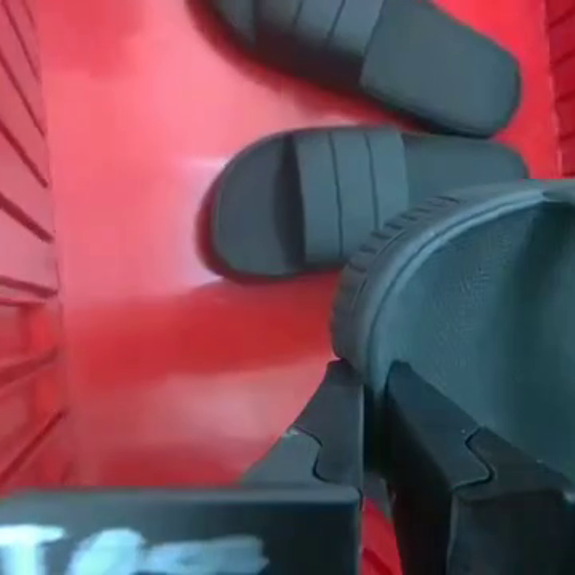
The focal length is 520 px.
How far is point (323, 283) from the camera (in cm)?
36.5
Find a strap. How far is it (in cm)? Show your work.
Pixel: (353, 174)
Edge pixels: (302, 199), (407, 190)
Apparent size = √((407 − 302)² + (199 − 190)²) = 105 px
Real size ≈ 6.5 cm
Distance from the camera = focal length × real size / apparent size = 520 × 6.5 / 105 = 32.2 cm
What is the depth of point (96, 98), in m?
0.317
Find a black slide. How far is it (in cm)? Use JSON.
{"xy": [321, 182], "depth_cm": 31.0}
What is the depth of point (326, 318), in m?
0.364
